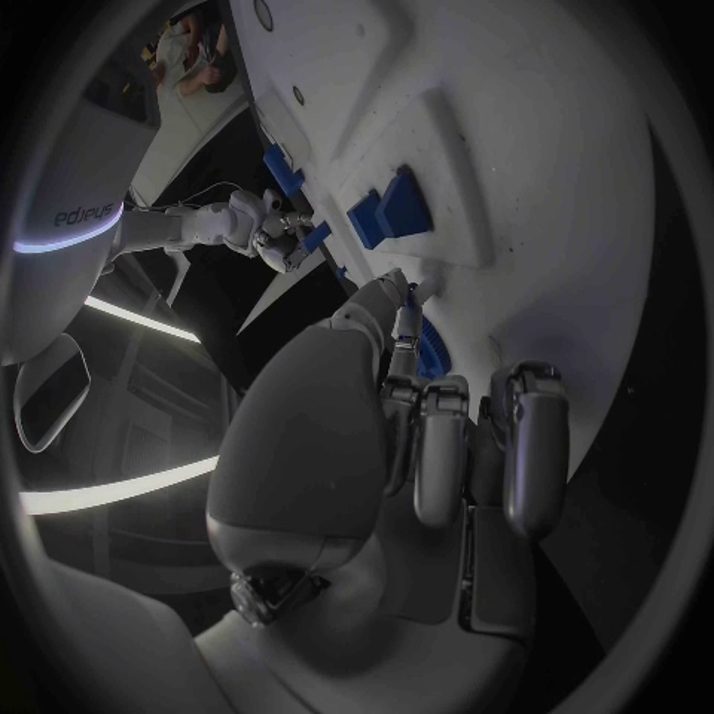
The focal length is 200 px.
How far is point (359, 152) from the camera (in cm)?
9.7
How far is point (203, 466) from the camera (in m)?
1.200
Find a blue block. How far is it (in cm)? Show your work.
Pixel: (363, 219)
Edge pixels: (361, 201), (381, 242)
Apparent size = sqrt((381 - 361)^2 + (242 - 201)^2) = 46 px
True size ≈ 2.2 cm
Distance from the camera = focal length * true size / apparent size = 200 * 2.2 / 46 = 9.6 cm
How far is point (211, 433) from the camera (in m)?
2.189
